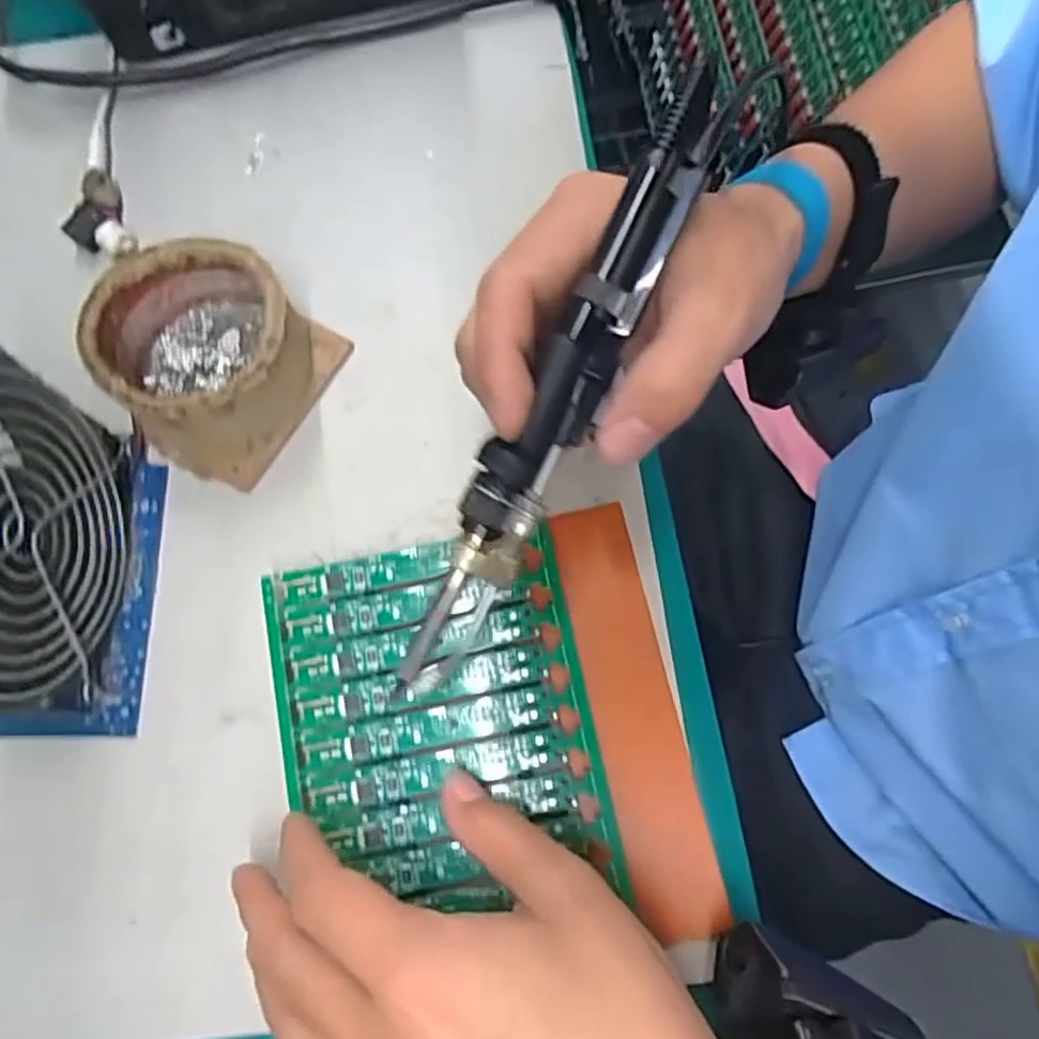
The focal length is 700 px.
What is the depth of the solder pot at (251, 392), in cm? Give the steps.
Edge pixels: (102, 272), (304, 421)
True size across the view: about 10.9 cm
Apparent size = sqrt((304 - 102)^2 + (421 - 272)^2) = 251 px
Distance from the camera = focal length * true size / apparent size = 700 * 10.9 / 251 = 30.4 cm
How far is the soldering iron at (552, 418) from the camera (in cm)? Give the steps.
Edge pixels: (715, 75), (408, 694)
True size across the view: about 21.0 cm
Apparent size = sqrt((715 - 408)^2 + (694 - 75)^2) = 691 px
Distance from the camera = focal length * true size / apparent size = 700 * 21.0 / 691 = 21.3 cm
